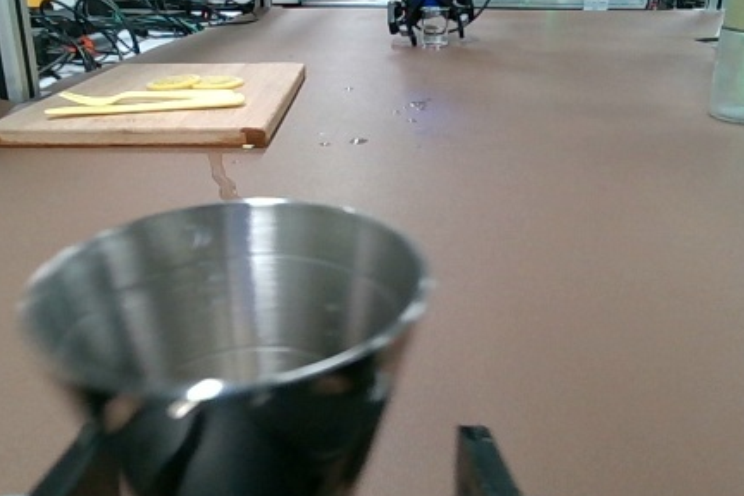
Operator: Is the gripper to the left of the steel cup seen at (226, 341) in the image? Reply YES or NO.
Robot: NO
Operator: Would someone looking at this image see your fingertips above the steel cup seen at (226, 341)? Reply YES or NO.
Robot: NO
